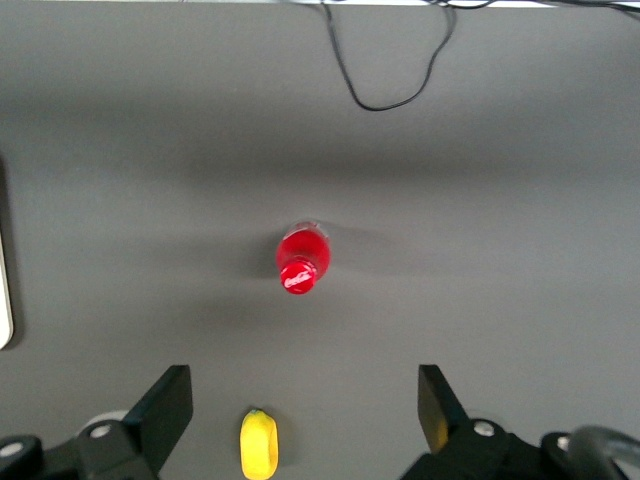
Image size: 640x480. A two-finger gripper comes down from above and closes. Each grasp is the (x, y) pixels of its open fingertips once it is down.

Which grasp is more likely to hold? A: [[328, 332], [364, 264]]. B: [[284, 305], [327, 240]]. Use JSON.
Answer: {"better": "B", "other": "misses"}

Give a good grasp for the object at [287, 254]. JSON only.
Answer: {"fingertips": [[270, 258], [330, 267]]}

